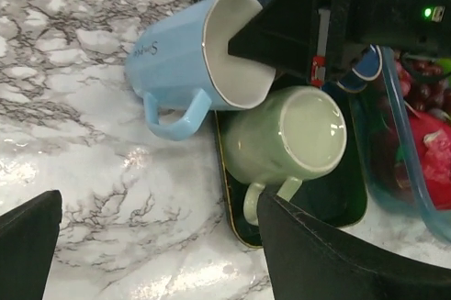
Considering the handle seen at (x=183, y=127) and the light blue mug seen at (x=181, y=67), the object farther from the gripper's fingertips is the light blue mug.
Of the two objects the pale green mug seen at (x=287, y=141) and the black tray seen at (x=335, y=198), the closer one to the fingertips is the pale green mug.
